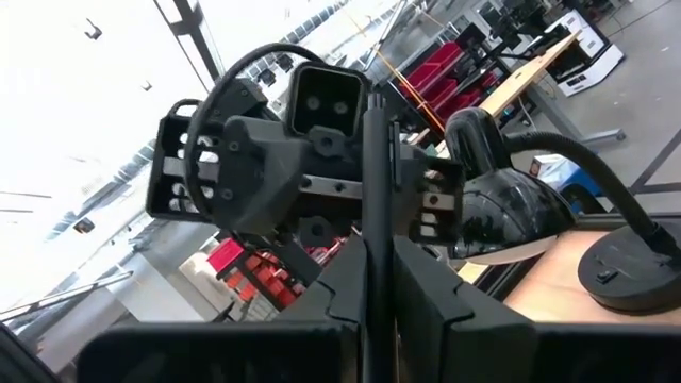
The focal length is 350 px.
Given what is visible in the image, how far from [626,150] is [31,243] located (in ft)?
17.570

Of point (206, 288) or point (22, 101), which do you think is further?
point (206, 288)

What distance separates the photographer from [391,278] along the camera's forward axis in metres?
0.093

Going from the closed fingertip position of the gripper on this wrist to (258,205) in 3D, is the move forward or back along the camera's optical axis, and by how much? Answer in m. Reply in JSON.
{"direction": "forward", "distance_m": 0.069}

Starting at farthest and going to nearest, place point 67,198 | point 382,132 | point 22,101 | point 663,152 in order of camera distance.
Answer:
point 67,198
point 22,101
point 663,152
point 382,132

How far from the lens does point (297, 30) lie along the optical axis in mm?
4178

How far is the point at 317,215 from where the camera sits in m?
0.208

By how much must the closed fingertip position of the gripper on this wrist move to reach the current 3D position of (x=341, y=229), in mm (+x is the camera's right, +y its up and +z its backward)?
(-11, -3, -105)

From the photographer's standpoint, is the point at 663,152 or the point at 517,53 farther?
the point at 517,53

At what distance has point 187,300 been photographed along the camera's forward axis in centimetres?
429.8

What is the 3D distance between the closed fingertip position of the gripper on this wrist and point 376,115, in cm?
4.7

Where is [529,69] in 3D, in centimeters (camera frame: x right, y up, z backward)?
(145.1, 96.2, -264.8)

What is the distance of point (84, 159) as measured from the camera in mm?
3399

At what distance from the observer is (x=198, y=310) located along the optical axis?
14.107 ft

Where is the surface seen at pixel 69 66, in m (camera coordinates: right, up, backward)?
(-2.027, 0.948, -2.537)

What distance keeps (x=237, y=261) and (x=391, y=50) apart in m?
3.603

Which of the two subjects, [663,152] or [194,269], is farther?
[194,269]

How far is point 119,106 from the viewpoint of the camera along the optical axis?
3.214 m

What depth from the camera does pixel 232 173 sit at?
7.01 inches

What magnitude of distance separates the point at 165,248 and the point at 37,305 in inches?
53.55

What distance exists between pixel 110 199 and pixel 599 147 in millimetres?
4672

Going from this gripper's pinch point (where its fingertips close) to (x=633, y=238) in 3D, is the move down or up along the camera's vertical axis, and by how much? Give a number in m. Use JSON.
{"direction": "down", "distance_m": 0.037}

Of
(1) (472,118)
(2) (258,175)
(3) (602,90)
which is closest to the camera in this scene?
(2) (258,175)

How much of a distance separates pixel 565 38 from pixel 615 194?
8.672ft

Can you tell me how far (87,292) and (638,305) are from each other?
5.108 metres

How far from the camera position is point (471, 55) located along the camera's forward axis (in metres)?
4.493

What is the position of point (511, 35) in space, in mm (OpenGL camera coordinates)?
(1985, 1856, -4008)
